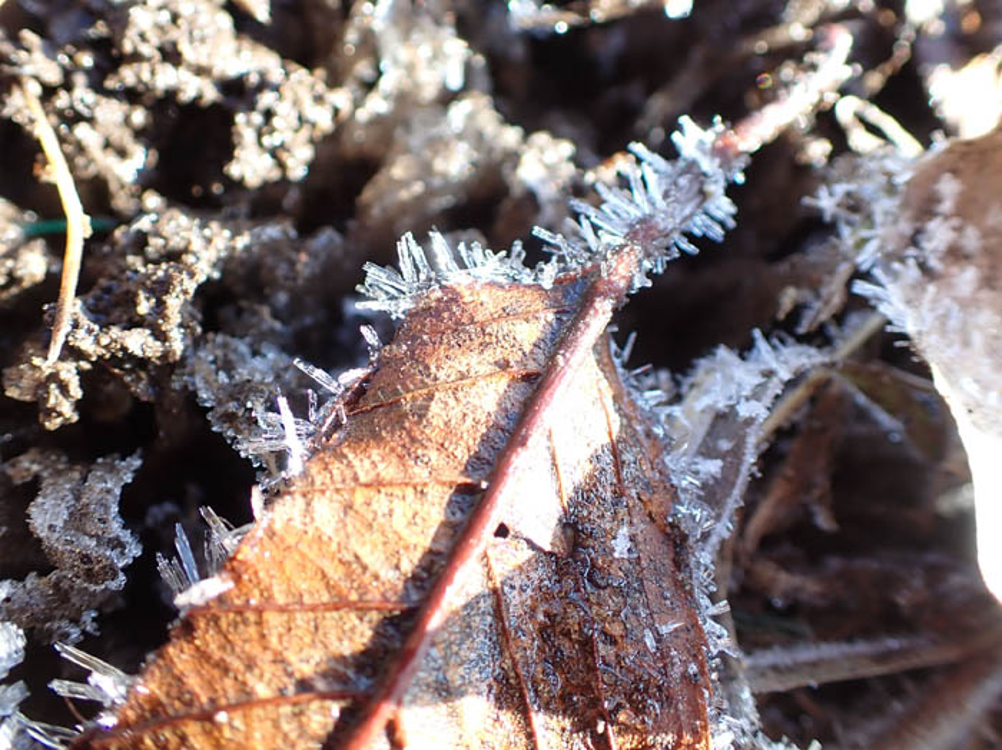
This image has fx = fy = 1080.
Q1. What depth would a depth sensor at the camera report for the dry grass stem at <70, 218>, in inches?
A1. Its depth is about 3.0 in.

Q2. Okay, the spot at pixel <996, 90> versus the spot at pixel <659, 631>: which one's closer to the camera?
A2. The spot at pixel <659, 631>, it seems.

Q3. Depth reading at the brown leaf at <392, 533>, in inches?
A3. I'd estimate 2.4 in.

